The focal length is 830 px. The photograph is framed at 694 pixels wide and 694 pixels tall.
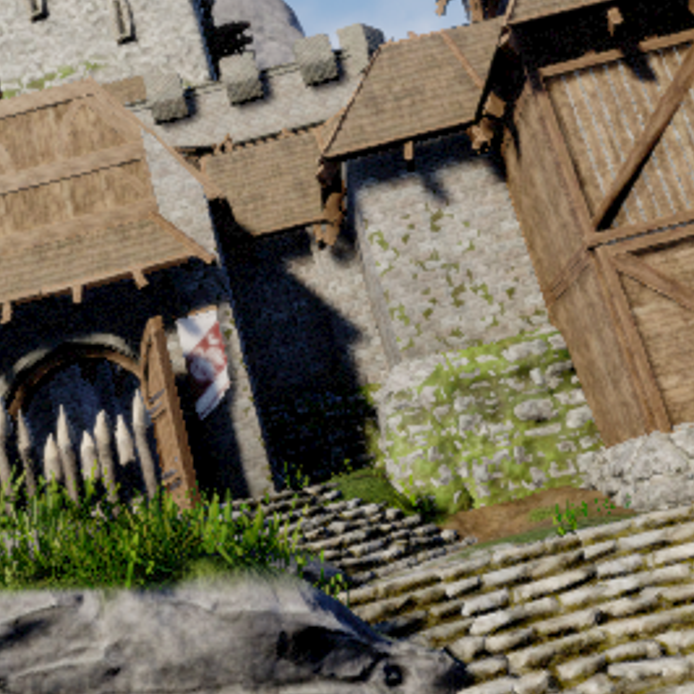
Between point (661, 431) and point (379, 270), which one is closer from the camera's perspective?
point (661, 431)

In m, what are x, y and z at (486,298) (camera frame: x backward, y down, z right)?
(-15.69, -0.91, 2.56)

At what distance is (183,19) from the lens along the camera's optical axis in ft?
129

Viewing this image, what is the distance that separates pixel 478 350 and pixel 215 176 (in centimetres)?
875

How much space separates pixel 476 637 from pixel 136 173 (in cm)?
1130

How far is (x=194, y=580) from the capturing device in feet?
23.9

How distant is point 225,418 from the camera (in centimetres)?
1515

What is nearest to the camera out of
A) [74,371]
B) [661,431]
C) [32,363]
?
[661,431]

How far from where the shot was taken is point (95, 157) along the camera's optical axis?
16.2m

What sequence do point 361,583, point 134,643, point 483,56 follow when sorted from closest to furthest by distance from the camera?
point 134,643, point 361,583, point 483,56

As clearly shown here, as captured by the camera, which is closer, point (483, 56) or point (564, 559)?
point (564, 559)

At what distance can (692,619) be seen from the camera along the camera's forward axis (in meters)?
8.57

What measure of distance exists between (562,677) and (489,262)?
29.5 feet

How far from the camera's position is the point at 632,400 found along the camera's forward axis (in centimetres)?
1273

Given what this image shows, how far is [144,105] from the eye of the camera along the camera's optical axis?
32341 millimetres

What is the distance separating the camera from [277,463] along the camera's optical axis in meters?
16.7

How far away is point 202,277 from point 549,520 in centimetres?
761

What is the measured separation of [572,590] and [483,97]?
9033 mm

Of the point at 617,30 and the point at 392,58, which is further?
the point at 392,58

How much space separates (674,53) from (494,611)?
9287 millimetres

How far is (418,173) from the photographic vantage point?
53.2 feet

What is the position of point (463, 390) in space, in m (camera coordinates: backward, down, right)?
(-14.82, 0.75, 2.01)

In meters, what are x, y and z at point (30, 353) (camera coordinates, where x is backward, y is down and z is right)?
(-15.38, 0.11, -5.98)
